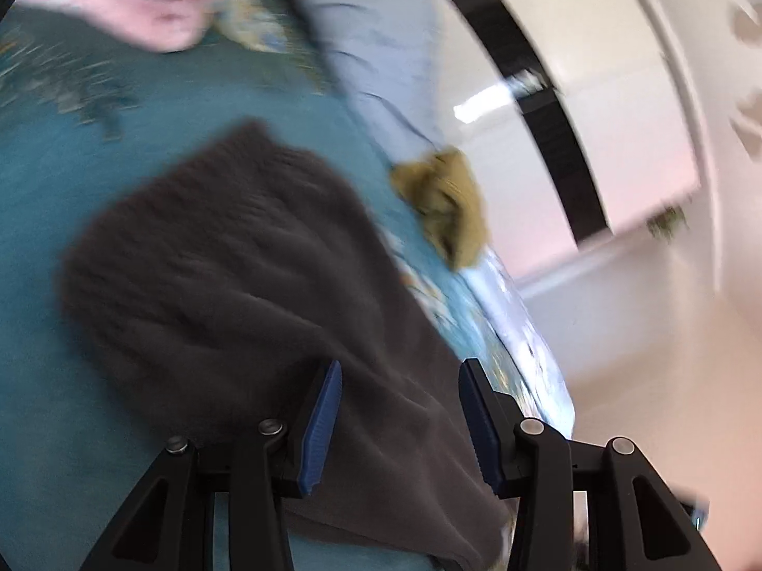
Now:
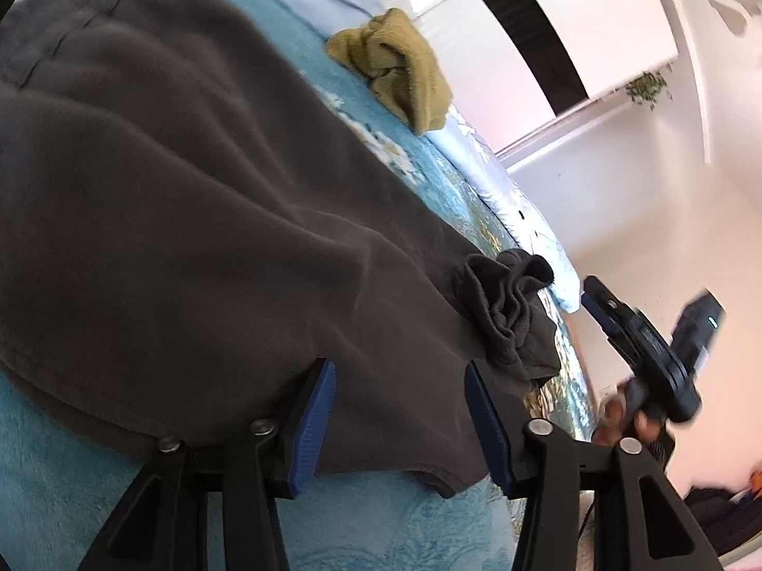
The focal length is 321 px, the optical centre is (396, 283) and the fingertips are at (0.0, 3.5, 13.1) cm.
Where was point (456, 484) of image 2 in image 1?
[466, 567]
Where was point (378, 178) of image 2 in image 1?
[433, 345]
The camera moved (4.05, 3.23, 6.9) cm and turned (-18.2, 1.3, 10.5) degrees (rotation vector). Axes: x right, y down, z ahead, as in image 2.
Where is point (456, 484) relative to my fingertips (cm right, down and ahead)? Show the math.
Same point in image 1: (466, 567)
Lens distortion: too large to triangulate
Estimated depth ≈ 15.4 cm
Right of the camera ≈ 3.4 cm
Down from the camera ≈ 11.4 cm
Offset = (right, down, depth) - fingertips = (3.4, 11.4, 15.4) - (0.0, 3.5, 13.1) = (3.4, 7.9, 2.3) cm
Between the fingers? no
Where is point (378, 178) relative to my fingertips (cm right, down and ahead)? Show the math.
Same point in image 1: (433, 345)
Lens distortion: too large to triangulate
Estimated depth ≈ 22.5 cm
Right of the camera ≈ -1.4 cm
Down from the camera ≈ -7.6 cm
Offset = (right, down, depth) - fingertips = (-1.4, -7.6, 22.5) - (0.0, 3.5, 13.1) = (-1.4, -11.1, 9.4) cm
Between the fingers? no
